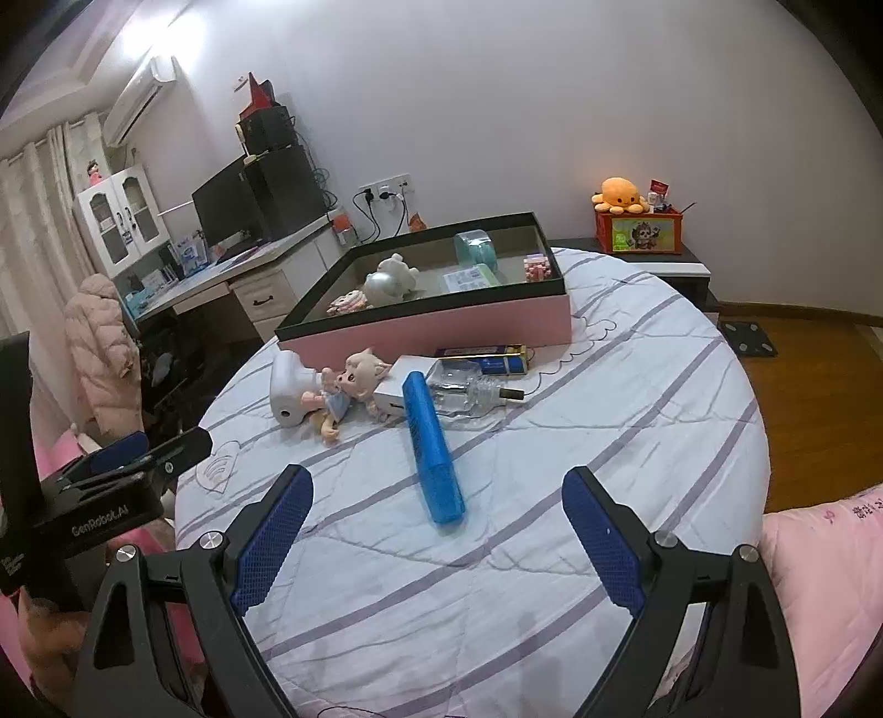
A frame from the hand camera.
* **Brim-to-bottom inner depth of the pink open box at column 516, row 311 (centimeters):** 5 cm
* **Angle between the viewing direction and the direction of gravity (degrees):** 56°
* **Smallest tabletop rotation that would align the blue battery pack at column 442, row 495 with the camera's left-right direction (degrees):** 80°
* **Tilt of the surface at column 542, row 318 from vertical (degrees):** 3°
